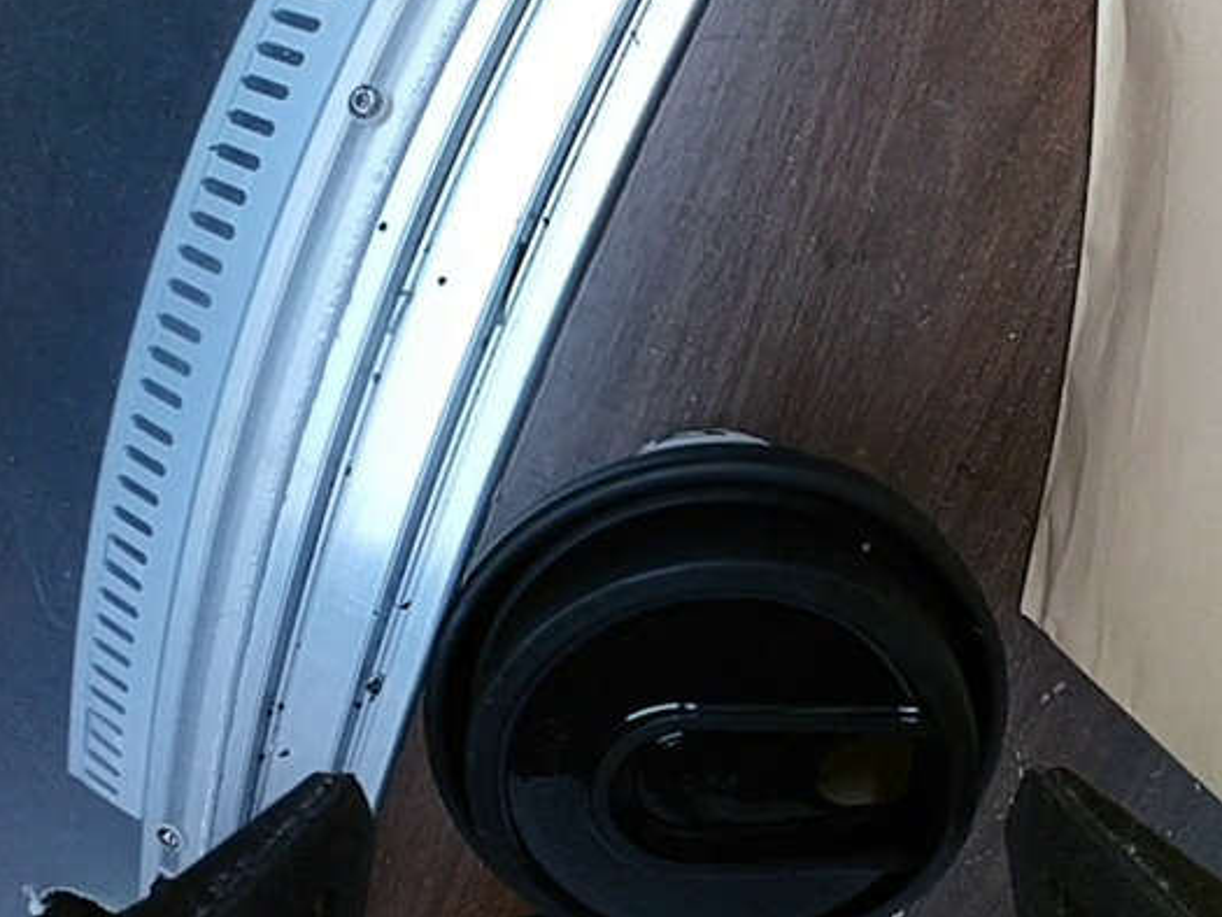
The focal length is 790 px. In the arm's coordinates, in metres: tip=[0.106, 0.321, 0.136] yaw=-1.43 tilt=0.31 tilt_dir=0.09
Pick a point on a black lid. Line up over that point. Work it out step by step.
Black lid: at (715, 685)
Spot straight below the gripper: (689, 813)
Error right in the image ≈ 0.004 m
Error up in the image ≈ 0.021 m
Image right, in the arm's axes = (cos(yaw), sin(yaw)) = (cos(-1.43), sin(-1.43)) = (0.140, -0.990)
Image up, in the arm's axes = (-sin(yaw), cos(yaw)) = (0.990, 0.140)
Move = error right * image right + error up * image up = 0.004 * (0.140, -0.990) + 0.021 * (0.990, 0.140) = (0.021, -0.001) m
New position = tip + move = (0.106, 0.321) + (0.021, -0.001) = (0.127, 0.320) m
Length of the move = sqrt(0.021^2 + (-0.001)^2) = 0.021 m
Lined up already (within 0.02 m)? 0.021 >= 0.02, so no
